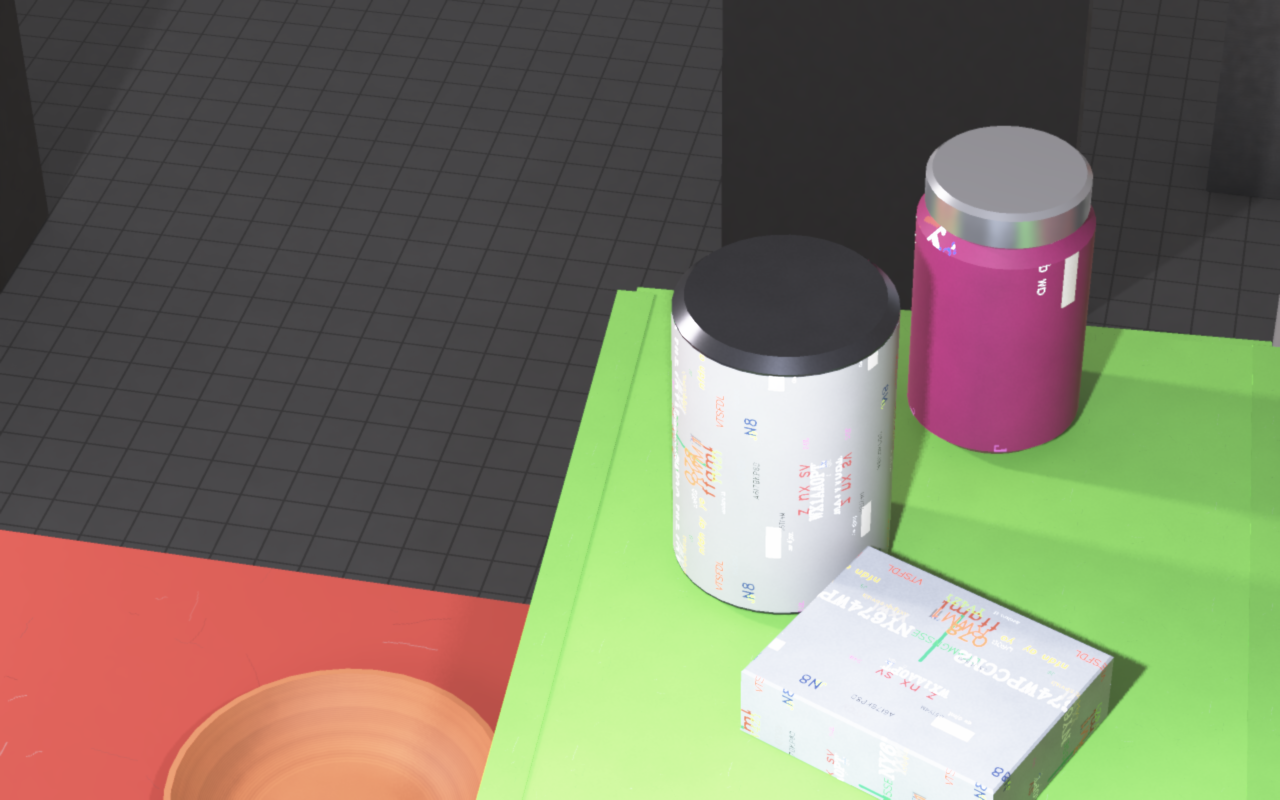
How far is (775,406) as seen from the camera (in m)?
0.990

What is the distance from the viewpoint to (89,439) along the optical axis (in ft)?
9.501

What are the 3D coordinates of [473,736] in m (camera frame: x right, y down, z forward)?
(-0.074, 0.150, 1.390)

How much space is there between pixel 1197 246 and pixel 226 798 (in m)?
1.908

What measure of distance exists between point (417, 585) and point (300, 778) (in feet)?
4.379

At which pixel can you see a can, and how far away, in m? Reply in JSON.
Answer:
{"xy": [781, 418], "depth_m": 0.993}

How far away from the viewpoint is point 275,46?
342.2 centimetres

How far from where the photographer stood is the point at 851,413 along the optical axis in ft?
3.280

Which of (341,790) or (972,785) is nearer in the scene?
(972,785)

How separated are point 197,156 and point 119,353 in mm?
336

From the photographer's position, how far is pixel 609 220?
3.158m

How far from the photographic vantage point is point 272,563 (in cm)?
275.8

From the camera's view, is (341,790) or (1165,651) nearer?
(1165,651)

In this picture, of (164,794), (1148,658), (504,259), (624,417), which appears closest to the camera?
(1148,658)

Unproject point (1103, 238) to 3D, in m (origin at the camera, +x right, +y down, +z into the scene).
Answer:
(0.463, -0.161, 3.123)

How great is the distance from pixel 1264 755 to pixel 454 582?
1.776 metres

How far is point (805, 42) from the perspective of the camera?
2.861 meters

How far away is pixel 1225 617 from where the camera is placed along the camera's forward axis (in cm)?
104.8
